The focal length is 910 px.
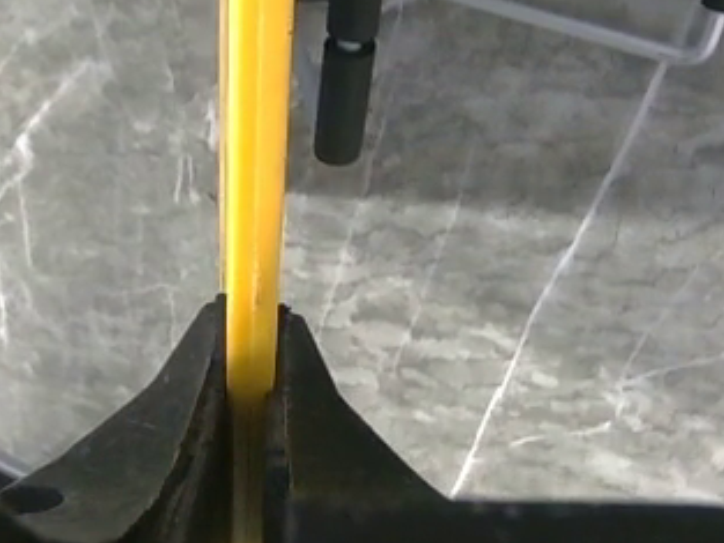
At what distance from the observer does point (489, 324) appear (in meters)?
0.335

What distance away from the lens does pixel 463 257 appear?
32.4 centimetres

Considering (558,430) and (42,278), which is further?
(42,278)

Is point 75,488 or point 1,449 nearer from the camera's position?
point 75,488

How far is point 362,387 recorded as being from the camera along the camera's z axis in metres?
0.390

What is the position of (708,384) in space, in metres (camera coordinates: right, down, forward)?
(0.109, 0.035, 0.298)

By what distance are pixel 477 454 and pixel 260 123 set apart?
0.970 ft

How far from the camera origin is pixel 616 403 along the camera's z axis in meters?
0.323

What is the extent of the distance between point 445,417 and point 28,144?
238mm

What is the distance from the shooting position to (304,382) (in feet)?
0.359

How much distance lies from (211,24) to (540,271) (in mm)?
148

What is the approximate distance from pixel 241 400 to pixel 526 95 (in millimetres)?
191

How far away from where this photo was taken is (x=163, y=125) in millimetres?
371

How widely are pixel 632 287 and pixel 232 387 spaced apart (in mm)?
208

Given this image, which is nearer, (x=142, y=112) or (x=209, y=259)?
(x=142, y=112)

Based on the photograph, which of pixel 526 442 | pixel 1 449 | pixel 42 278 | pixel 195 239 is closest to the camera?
pixel 526 442

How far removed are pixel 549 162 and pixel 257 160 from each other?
0.658ft

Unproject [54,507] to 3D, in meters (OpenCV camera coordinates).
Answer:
(-0.024, 0.019, 0.071)

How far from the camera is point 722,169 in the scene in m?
0.259

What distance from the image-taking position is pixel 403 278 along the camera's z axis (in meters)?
0.345

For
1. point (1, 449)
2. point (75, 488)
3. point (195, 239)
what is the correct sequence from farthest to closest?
point (1, 449) → point (195, 239) → point (75, 488)

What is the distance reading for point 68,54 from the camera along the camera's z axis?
38.1 cm

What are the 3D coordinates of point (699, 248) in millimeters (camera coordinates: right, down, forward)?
(99, -7, 275)
